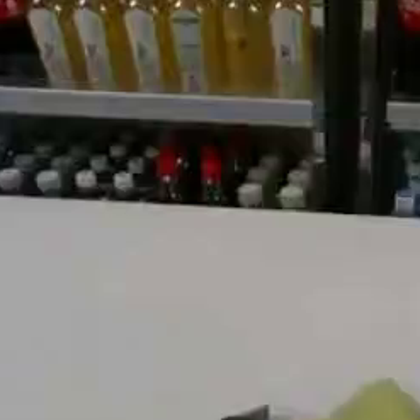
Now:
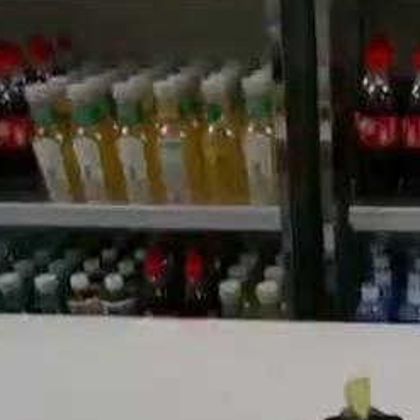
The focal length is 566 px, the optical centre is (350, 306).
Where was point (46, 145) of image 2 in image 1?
[43, 16]
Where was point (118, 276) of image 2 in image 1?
[127, 175]
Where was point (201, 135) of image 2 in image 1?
[221, 9]
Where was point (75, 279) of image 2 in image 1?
[81, 177]
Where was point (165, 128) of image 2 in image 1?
[180, 1]
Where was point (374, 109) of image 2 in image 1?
out of view
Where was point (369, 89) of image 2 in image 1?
out of view
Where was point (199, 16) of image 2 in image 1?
out of view
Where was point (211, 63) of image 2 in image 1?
out of view
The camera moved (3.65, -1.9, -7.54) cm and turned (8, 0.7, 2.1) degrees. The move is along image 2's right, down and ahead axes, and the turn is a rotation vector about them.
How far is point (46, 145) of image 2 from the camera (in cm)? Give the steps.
Same point in image 1: (43, 16)
Lens distortion: too large to triangulate
Depth ≈ 93.8 cm
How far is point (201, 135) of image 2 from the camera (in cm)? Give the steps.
Same point in image 1: (221, 9)
Lens distortion: small
Without the rotation = (221, 9) rotated by (-8, -0.7, -2.1) degrees = (213, 107)
Shift in y = 107 - 135 = -28 px
Pixels from centre = 107 - 306 = -199 px
Depth = (focal length · move down - pixels from centre · move ahead) / shift = (566 · (-1.9) - (-199) · (-7.54)) / (-28) = (-1075.4 - 1500.46) / (-28) = -2575.86 / (-28) = 92.0 cm
